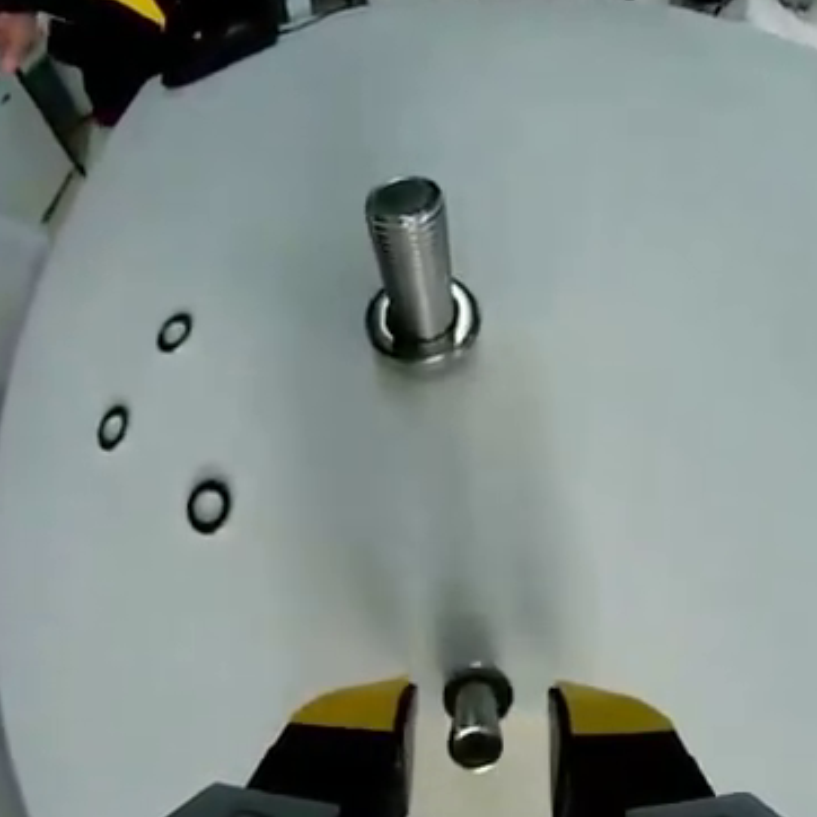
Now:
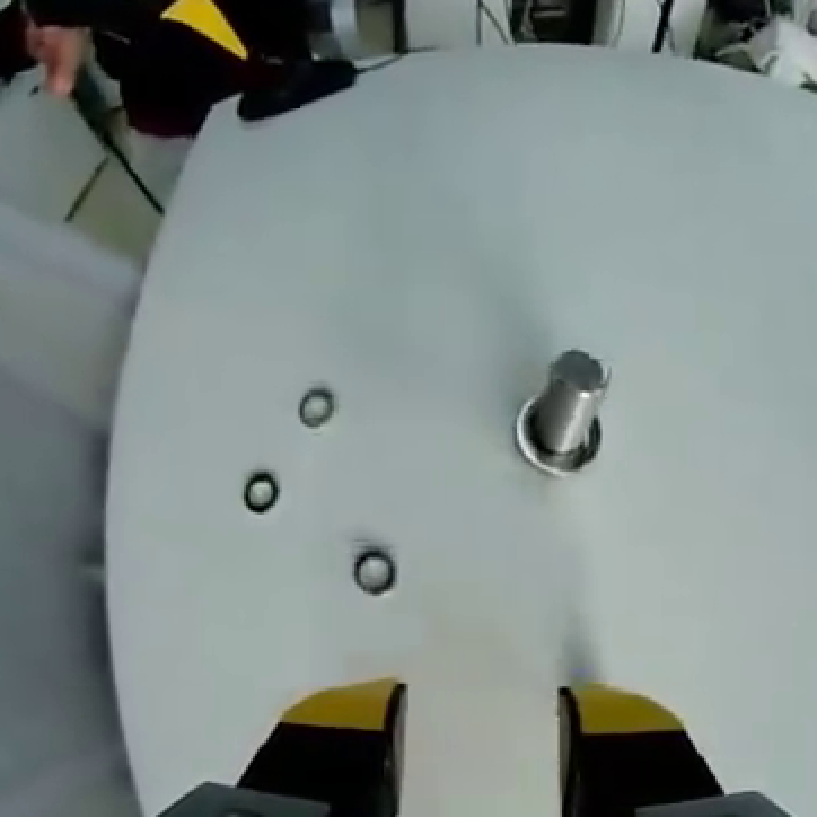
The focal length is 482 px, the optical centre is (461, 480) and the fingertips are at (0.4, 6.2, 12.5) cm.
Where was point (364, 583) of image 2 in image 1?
[198, 518]
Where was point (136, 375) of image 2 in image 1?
[33, 331]
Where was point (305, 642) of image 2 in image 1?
[150, 593]
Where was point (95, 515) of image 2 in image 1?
out of view
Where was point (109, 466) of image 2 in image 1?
[0, 423]
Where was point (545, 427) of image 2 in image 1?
[398, 311]
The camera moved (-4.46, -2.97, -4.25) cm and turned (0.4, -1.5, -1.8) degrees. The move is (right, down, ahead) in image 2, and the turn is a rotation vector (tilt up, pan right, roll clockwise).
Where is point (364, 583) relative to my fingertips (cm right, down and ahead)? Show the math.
Match in image 1: (198, 518)
Lens distortion: too large to triangulate
Estimated depth ≈ 19.0 cm
Right of the camera ≈ -3.9 cm
Down from the camera ≈ 4.2 cm
Offset = (right, down, depth) - fingertips = (-3.9, 4.2, 19.0) - (0.4, 6.2, 12.5) = (-4.3, -2.0, 6.5) cm
Between the fingers? no
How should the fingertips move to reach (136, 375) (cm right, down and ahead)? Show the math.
Match in image 1: (33, 331)
Lens distortion: too large to triangulate
Estimated depth ≈ 22.9 cm
Right of the camera ≈ -18.9 cm
Down from the camera ≈ -6.1 cm
Offset = (right, down, depth) - fingertips = (-18.9, -6.1, 22.9) - (0.4, 6.2, 12.5) = (-19.3, -12.3, 10.4) cm
Between the fingers? no
